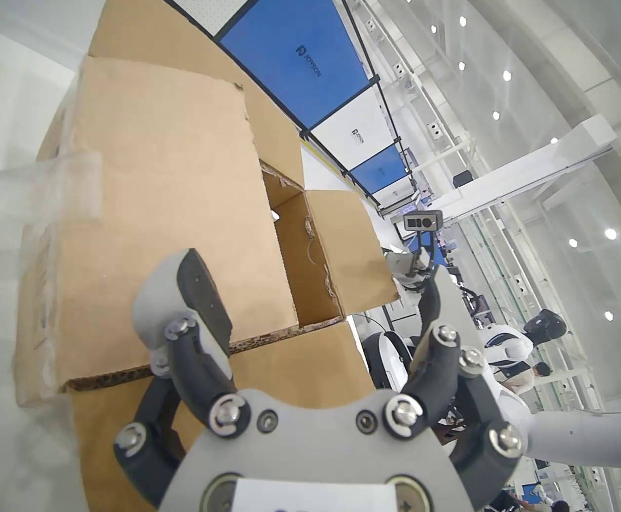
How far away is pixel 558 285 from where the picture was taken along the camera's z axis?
4.886 meters

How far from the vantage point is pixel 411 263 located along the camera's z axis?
1.299ft

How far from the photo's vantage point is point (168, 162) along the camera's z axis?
0.576 feet

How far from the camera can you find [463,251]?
20.241ft

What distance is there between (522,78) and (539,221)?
3.215 meters

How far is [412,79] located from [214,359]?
7.077m

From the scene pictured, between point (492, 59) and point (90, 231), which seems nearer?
point (90, 231)

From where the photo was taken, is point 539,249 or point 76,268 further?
point 539,249

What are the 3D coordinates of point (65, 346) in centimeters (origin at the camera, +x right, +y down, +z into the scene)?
(-11.3, 4.2, 10.4)

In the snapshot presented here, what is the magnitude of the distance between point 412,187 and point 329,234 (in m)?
5.703

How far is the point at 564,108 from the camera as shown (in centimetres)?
347.3

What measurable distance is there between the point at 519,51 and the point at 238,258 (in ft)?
21.146

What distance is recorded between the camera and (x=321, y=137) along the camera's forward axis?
11.016 ft

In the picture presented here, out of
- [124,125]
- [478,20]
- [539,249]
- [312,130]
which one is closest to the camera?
[124,125]

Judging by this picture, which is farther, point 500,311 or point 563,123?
point 500,311

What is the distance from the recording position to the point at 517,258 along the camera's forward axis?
5.566 meters

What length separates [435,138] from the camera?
5578 millimetres

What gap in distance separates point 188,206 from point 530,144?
6798mm

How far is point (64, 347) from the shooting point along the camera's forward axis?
10.4 centimetres

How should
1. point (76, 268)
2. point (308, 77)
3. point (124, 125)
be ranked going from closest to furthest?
1. point (76, 268)
2. point (124, 125)
3. point (308, 77)

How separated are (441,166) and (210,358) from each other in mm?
6952

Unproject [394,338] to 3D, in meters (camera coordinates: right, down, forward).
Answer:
(0.738, 0.734, 2.050)

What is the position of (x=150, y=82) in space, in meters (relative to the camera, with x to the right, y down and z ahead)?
(-0.135, -0.146, 0.190)
